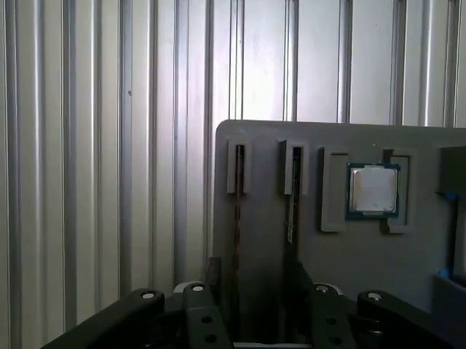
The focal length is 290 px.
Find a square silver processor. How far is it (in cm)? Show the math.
Position in the image: (374, 183)
Endpoints: (372, 214), (374, 166)
Span in the image = sqrt((374 - 372)^2 + (214 - 166)^2) = 48 px
Physical span ≈ 3.2 cm
Depth = focal length * physical span / span in the image = 290 * 3.2 / 48 = 19.3 cm
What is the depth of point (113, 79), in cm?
20.4
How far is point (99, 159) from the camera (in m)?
0.206
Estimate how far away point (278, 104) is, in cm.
20.6
